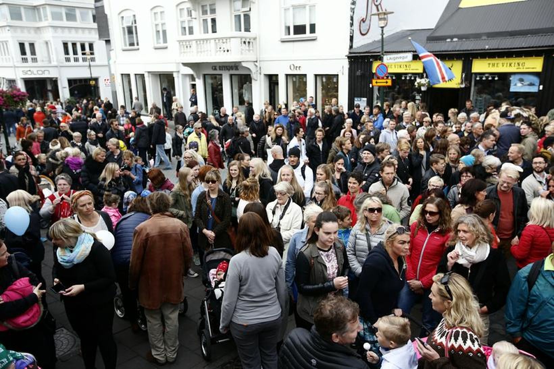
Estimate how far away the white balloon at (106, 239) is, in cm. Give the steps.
Opposite edges: (95, 232), (111, 249)
True span: about 25.7 cm
Span in pixels = sqrt((111 - 95)^2 + (249 - 232)^2) = 23 px
Focal length: about 410 px
Depth = focal length * true span / span in pixels = 410 * 25.7 / 23 = 458.1 cm
